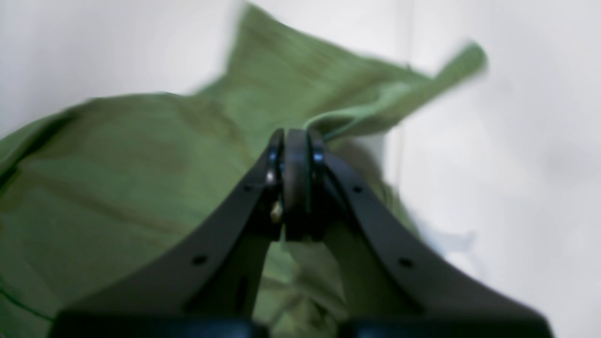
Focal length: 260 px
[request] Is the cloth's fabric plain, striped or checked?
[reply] Plain
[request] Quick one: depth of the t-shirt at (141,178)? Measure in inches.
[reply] 7.7in
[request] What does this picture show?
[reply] A blurry view of a black gripper over a rumpled grey-green cloth lying on a white surface.
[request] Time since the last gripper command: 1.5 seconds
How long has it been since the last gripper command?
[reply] It has been 1.5 seconds since the last gripper command.
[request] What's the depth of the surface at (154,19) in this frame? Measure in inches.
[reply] 7.4in
